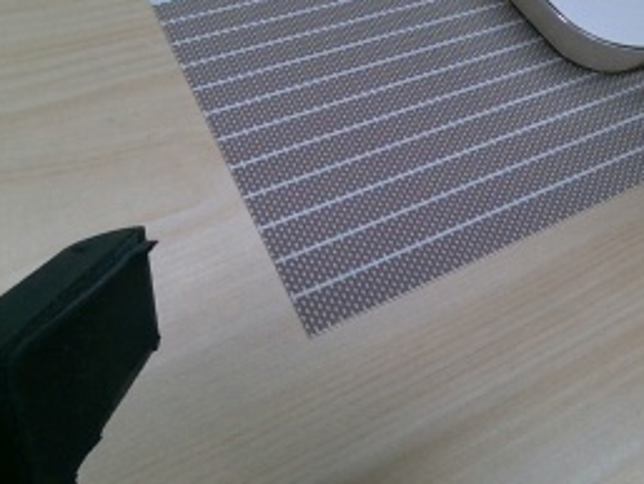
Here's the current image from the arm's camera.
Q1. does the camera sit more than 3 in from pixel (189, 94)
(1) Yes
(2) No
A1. 1

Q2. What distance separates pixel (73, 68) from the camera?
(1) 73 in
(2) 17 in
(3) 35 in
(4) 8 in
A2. 4

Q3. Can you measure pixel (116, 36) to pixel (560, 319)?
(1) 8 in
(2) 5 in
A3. 1

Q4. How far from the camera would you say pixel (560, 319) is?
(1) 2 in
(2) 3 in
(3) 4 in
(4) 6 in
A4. 4

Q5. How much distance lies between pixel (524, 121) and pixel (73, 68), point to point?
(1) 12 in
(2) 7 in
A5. 2

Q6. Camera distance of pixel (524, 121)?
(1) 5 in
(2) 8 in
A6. 2

